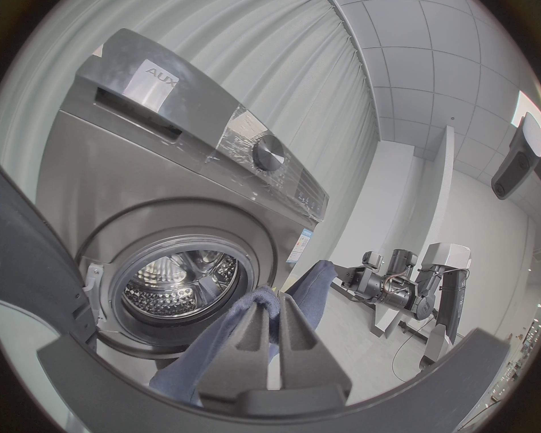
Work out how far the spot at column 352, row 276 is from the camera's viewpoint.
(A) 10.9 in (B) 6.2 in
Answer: A
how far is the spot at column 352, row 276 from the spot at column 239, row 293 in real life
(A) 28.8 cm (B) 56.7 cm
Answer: A
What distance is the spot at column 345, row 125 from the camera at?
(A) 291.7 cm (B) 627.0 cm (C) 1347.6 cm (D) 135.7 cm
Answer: D
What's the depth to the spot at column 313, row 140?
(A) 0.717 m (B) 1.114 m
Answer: B
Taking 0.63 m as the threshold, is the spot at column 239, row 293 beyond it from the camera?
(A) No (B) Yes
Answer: A
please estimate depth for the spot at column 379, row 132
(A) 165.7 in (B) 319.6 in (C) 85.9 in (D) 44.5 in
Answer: C
